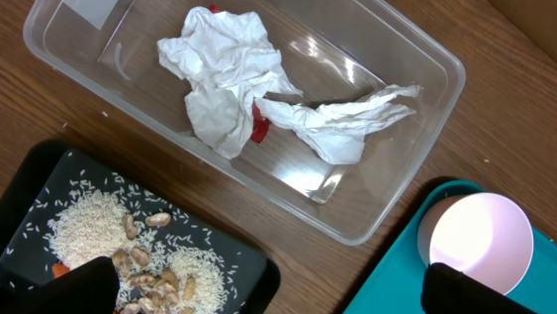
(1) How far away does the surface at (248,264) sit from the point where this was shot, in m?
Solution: 0.356
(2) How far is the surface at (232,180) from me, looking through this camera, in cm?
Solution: 35.2
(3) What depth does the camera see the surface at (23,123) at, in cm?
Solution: 32.1
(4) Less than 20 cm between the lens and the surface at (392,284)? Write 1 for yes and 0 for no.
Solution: 0
